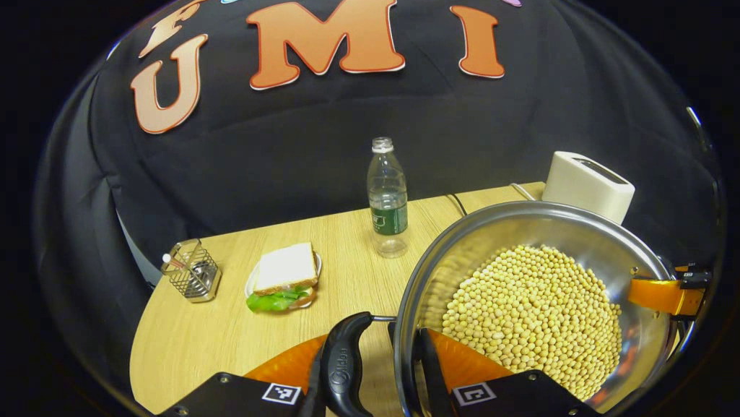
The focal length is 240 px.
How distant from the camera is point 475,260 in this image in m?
0.18

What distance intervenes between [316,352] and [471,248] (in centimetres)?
14.6

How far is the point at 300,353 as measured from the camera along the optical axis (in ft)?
0.31

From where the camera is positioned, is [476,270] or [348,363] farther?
[476,270]

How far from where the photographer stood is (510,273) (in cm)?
17.4

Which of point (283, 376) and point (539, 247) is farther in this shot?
point (539, 247)

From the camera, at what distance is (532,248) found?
0.19 meters

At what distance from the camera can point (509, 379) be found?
0.174 ft

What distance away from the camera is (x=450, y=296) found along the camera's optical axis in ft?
0.54

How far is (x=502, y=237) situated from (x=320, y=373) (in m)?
0.19

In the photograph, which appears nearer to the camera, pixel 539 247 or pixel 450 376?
pixel 450 376

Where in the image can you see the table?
(231, 321)

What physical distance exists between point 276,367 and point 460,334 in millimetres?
129

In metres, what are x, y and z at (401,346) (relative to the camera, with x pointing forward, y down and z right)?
(0.100, 0.082, 0.016)

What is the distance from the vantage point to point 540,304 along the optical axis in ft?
0.46

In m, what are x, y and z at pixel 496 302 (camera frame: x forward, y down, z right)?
(0.153, 0.085, 0.103)

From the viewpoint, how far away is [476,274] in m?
0.18

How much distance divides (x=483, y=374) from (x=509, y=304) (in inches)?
4.11
